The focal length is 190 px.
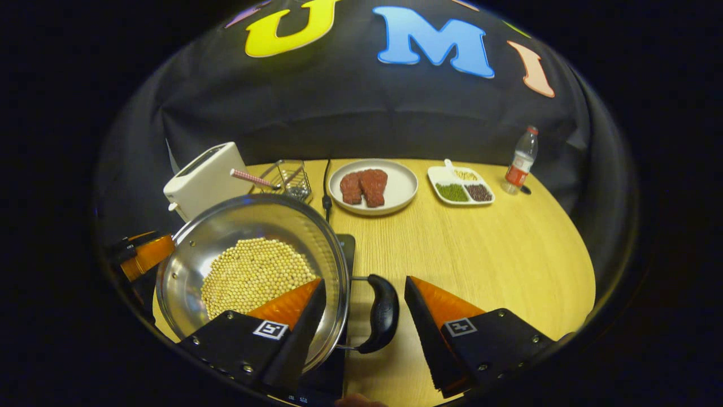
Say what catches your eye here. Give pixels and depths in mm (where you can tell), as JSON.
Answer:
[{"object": "pot", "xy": [226, 243], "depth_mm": 227}, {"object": "cooktop", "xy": [345, 249]}, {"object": "pink-striped stick", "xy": [251, 178], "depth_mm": 263}]

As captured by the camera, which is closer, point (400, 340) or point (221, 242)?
point (400, 340)

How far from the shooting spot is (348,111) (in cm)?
44.2

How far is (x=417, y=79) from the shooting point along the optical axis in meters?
0.353

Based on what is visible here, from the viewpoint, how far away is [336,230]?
0.345 m

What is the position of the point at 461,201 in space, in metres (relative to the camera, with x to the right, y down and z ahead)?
(0.223, -0.016, 0.365)

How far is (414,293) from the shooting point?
11.7 cm

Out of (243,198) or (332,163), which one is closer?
(243,198)

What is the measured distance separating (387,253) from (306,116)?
1.555 ft

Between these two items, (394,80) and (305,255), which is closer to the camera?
(305,255)

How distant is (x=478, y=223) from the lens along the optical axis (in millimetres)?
328

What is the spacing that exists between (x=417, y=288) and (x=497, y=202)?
0.400 meters

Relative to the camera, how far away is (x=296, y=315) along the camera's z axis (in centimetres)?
8.5

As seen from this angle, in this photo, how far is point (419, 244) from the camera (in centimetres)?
30.8

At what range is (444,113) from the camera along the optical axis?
0.419 meters

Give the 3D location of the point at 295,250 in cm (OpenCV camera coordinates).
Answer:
(-9.0, 6.5, 22.8)

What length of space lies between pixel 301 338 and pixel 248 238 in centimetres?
22.8

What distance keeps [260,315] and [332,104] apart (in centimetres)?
53.1
